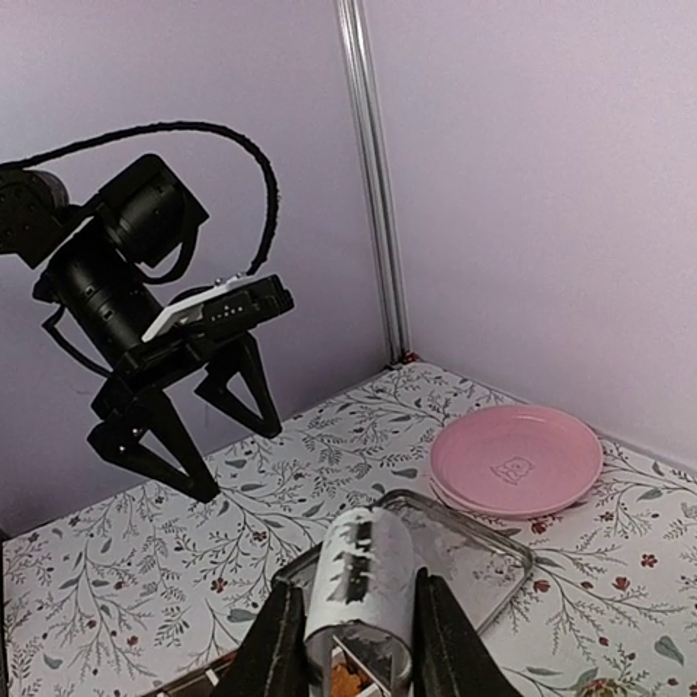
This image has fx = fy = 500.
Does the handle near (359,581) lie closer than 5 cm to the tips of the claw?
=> Yes
